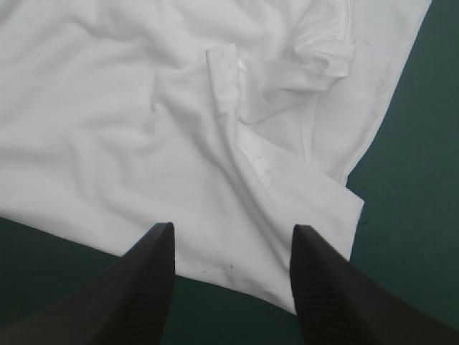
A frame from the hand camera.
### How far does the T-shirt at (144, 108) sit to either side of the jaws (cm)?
7.7 cm to the left.

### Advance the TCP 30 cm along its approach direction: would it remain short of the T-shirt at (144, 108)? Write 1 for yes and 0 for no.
0

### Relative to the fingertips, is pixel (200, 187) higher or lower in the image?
Higher.

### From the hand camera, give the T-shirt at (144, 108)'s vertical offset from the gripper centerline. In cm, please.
0.1 cm up.

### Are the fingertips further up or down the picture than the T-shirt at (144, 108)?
Down.

